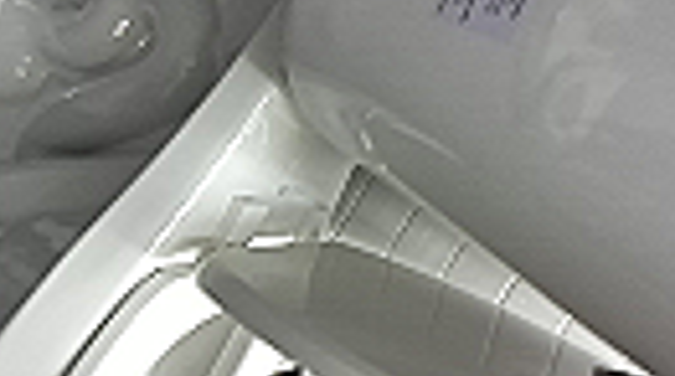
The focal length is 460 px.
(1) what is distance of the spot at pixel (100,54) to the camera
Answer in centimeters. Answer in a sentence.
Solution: Seen from the camera, the spot at pixel (100,54) lies at a depth of 48.4 centimeters.
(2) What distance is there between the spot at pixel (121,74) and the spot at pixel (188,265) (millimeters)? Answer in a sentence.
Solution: The distance separating the spot at pixel (121,74) and the spot at pixel (188,265) is roughly 230 millimeters.
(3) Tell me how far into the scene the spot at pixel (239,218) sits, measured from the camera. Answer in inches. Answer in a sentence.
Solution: Seen from the camera, the spot at pixel (239,218) lies at a depth of 14.5 inches.
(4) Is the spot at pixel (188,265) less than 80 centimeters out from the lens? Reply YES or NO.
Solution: YES
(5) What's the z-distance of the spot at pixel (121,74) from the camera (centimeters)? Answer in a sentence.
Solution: The spot at pixel (121,74) is at a depth of 46.9 centimeters.
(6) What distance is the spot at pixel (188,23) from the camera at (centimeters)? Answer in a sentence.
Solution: Measured from the camera, the spot at pixel (188,23) is 45.5 centimeters away.
